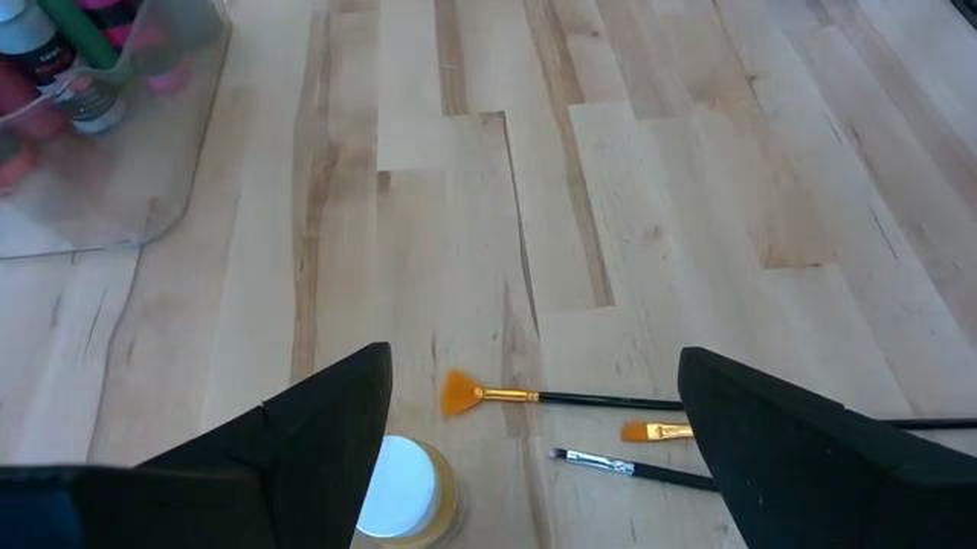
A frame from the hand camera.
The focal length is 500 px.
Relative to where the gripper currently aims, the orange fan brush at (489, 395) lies 0 inches left and 3 inches down.
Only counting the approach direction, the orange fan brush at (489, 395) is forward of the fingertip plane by 5 inches.
